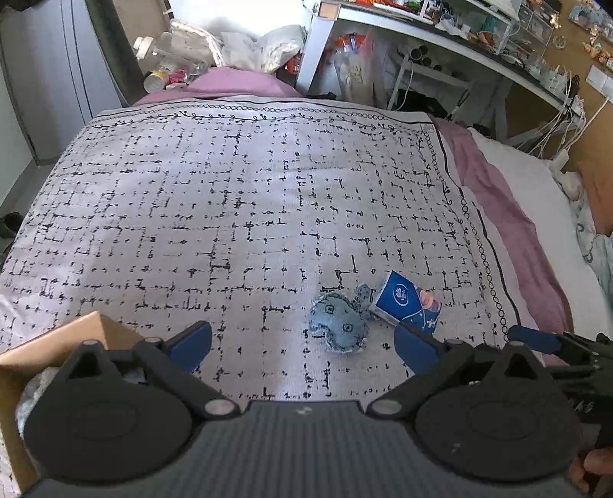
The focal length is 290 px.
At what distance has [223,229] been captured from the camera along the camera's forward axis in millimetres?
332

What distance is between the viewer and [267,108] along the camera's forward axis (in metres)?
0.496

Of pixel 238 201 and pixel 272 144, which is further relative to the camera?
pixel 272 144

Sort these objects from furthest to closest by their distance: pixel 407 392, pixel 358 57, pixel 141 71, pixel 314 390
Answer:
1. pixel 358 57
2. pixel 141 71
3. pixel 314 390
4. pixel 407 392

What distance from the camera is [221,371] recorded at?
241mm

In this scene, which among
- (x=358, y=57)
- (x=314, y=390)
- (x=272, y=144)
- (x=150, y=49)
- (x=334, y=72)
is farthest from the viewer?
(x=334, y=72)

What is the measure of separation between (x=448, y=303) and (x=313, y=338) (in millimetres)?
173

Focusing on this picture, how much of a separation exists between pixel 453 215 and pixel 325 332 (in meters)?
0.287

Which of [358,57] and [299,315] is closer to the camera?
[299,315]

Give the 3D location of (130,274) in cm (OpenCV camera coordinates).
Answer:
(-19.8, 2.2, 28.4)

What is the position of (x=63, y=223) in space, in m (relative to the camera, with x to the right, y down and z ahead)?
(-0.351, -0.046, 0.306)

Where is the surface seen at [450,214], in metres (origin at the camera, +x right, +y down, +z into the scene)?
(0.228, -0.063, 0.398)

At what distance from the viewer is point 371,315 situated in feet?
0.923

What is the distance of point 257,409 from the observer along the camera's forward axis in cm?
5.8

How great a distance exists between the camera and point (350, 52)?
2.380 ft

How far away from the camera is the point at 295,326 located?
27.4 cm

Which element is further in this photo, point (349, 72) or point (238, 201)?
point (349, 72)

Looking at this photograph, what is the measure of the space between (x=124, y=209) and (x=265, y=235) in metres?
0.207

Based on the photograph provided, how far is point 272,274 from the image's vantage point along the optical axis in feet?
0.982

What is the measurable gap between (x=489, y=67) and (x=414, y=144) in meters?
0.363

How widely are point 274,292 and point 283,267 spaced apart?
30 millimetres

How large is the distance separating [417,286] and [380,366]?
9.5 cm

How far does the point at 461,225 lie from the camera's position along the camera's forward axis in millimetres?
388
